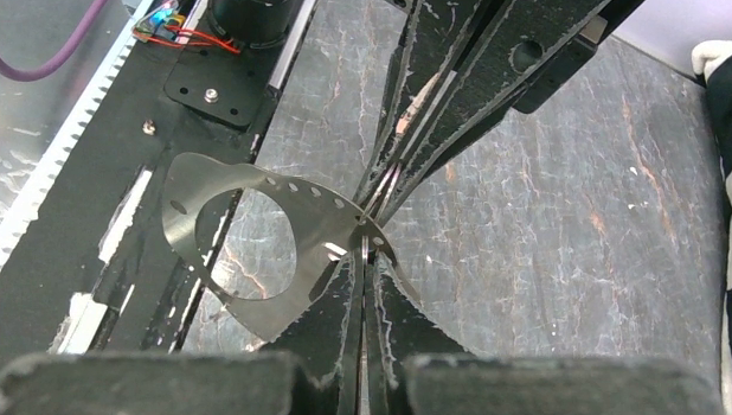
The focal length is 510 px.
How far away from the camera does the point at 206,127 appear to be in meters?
0.394

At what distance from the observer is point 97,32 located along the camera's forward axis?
1.281 ft

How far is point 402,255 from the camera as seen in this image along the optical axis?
0.419 metres

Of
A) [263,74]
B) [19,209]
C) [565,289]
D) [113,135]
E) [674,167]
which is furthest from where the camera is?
[674,167]

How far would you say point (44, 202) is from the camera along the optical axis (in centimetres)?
33.4

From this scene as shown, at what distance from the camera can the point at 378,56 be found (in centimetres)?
48.4

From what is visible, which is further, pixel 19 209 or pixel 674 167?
pixel 674 167

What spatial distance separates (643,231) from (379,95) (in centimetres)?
31.2

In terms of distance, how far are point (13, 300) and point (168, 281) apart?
0.089 metres

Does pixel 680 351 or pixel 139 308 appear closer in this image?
pixel 139 308

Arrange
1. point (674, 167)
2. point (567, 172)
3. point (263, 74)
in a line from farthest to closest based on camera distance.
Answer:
point (674, 167) → point (567, 172) → point (263, 74)

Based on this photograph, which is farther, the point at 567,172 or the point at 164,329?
the point at 567,172

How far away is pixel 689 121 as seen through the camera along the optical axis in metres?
0.628

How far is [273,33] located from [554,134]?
11.99 inches

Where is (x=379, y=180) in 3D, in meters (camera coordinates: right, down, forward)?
(0.004, -0.009, 0.166)

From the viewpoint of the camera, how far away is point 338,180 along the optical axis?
423 mm

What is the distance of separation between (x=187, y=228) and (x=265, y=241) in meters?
0.168

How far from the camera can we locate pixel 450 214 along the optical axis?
1.479ft

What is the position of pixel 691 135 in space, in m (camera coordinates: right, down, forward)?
(0.399, -0.088, 0.619)

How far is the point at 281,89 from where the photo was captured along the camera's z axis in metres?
0.434

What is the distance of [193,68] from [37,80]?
0.353 ft

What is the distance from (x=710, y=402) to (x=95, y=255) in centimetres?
36.3

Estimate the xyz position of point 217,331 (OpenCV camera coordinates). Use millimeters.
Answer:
(-101, 84, 349)
